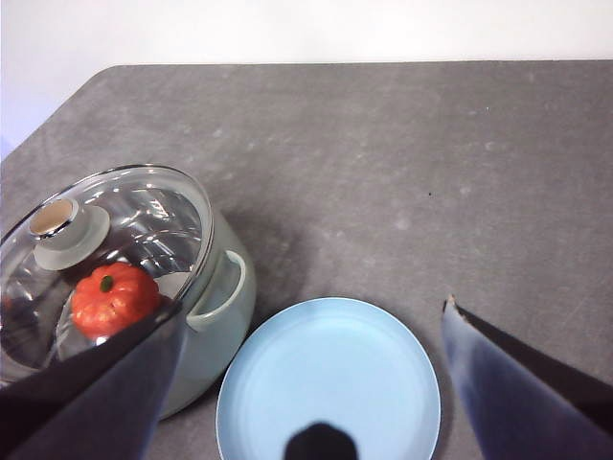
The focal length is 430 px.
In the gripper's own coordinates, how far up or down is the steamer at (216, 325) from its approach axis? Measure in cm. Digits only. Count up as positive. -14.1
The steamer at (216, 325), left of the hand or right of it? left
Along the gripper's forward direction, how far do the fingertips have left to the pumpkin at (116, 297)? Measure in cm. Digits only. 23.6
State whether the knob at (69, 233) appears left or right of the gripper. left
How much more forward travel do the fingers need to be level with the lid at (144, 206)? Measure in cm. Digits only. 33.1
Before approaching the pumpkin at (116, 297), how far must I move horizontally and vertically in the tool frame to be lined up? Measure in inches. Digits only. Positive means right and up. (-7.2, -5.2)
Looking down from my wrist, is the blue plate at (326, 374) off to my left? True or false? false
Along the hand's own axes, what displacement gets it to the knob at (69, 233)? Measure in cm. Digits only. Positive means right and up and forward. (-19.8, -5.9, 21.3)
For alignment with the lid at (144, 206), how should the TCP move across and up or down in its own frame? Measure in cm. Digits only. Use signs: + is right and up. (-18.3, -7.5)
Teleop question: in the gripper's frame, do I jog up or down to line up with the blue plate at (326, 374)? down
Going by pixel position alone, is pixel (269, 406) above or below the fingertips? below
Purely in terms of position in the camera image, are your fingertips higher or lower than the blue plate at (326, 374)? higher
